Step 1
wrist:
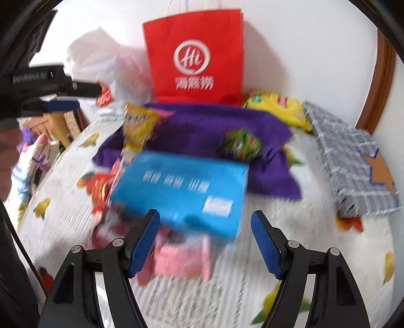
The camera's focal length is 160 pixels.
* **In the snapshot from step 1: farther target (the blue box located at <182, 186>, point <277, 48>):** Point <277, 48>.
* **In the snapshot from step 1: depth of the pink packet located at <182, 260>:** 14.2 cm.
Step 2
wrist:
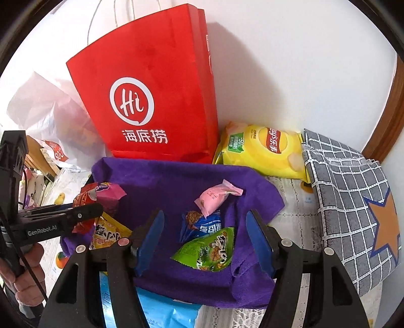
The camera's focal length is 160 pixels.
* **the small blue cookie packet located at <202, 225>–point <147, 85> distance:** 20.4 cm.
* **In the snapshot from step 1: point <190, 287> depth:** 14.0 cm.
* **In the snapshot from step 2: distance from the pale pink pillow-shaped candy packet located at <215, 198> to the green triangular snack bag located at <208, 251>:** 7.9 cm.
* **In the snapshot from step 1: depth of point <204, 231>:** 14.2 cm.
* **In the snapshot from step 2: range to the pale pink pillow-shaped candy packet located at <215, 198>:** 21.6 cm.
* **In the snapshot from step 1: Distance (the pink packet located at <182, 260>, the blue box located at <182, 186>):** 7.9 cm.
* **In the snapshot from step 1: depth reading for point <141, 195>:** 16.1 cm.
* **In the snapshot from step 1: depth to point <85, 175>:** 26.9 cm.
